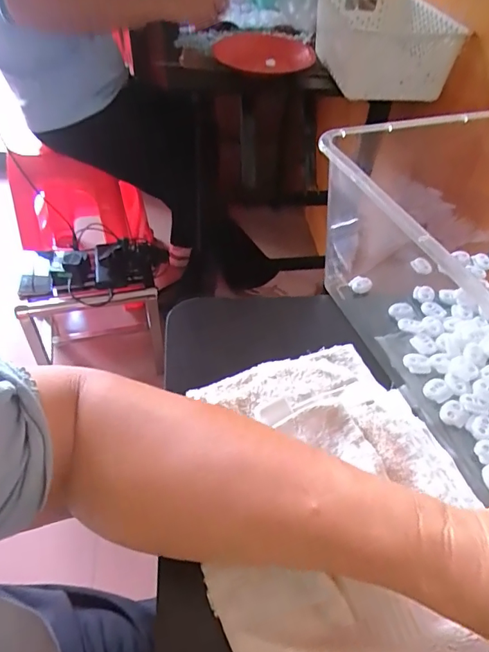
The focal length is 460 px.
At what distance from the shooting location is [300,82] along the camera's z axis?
928 mm

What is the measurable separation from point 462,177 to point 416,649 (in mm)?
877

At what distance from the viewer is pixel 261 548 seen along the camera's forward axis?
23.7 centimetres

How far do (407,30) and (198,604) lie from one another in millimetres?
966

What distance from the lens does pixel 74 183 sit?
1.256 meters

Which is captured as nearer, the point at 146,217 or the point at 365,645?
the point at 365,645

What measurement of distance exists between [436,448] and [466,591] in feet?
0.457

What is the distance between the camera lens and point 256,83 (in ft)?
3.064

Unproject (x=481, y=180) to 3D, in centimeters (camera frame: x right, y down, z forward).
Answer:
(47.7, -29.2, 92.2)

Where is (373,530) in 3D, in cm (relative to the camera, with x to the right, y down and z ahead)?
(5.9, 9.3, 21.1)

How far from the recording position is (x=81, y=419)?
0.864 feet

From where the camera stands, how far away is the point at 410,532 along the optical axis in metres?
0.209

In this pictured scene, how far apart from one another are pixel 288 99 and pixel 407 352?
0.795m

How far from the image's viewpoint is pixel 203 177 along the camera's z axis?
1.270 meters

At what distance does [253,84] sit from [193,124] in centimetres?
18.0

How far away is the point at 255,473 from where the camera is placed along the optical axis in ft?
0.782

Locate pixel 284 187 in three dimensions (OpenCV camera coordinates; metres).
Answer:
(0.122, -0.424, 1.405)

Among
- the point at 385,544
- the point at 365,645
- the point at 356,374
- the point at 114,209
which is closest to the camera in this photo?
the point at 385,544

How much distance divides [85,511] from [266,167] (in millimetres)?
1205

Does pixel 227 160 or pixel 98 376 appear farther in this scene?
pixel 227 160

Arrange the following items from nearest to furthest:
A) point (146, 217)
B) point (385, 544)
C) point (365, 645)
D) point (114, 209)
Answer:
point (385, 544), point (365, 645), point (114, 209), point (146, 217)

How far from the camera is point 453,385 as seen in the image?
36.8cm

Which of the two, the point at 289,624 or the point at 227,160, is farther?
the point at 227,160
